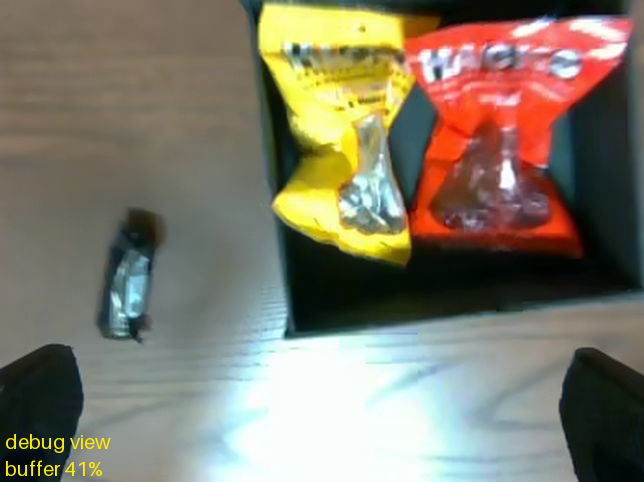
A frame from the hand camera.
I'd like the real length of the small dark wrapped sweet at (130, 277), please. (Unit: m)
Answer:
0.09 m.
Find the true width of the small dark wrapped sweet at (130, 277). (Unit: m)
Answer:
0.03 m.
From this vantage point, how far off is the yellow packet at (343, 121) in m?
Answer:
0.29 m.
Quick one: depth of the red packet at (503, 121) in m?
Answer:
0.29 m.
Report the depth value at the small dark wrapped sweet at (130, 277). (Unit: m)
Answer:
0.34 m.
